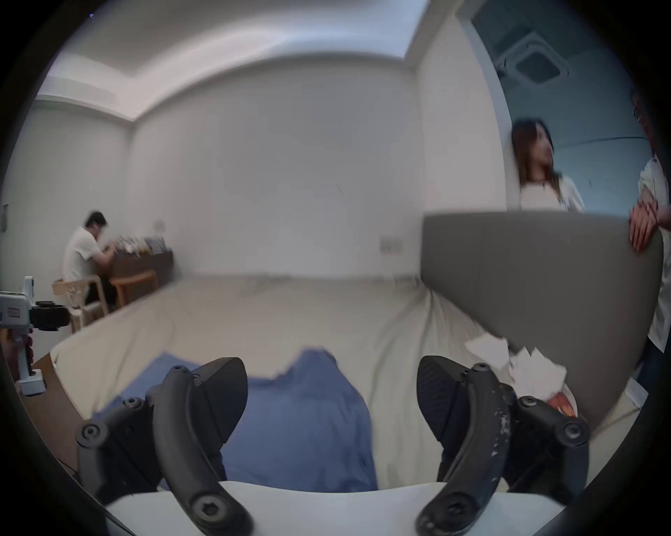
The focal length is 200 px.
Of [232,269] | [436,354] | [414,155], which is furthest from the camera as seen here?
[232,269]

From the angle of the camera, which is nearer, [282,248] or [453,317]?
[453,317]

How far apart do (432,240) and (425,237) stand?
135mm

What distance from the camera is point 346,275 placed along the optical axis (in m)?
1.511

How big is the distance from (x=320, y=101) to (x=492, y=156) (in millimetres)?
1378

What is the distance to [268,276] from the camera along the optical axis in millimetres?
1523

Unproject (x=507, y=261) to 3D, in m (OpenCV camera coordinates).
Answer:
(0.646, -0.026, 0.565)

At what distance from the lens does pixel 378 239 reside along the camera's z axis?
4.801 ft

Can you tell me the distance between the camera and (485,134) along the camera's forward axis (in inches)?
24.47

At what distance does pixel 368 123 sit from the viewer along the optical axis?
4.266ft

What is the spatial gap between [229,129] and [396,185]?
1.523 metres

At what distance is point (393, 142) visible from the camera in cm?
132.7

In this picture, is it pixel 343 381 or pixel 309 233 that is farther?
pixel 309 233

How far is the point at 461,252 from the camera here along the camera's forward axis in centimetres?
90.2

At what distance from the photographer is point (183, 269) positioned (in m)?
1.531

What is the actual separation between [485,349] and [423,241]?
3.236 ft

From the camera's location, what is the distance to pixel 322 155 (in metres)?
1.359

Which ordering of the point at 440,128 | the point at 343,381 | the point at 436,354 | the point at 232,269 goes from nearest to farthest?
the point at 343,381
the point at 436,354
the point at 440,128
the point at 232,269

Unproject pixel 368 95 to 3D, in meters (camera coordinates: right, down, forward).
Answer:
(0.281, -1.472, 1.244)

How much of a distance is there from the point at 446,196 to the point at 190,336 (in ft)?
5.337

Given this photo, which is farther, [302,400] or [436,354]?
[436,354]

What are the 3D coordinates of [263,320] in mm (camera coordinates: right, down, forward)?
(-368, 266, 948)

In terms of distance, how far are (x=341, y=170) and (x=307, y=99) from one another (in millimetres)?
740
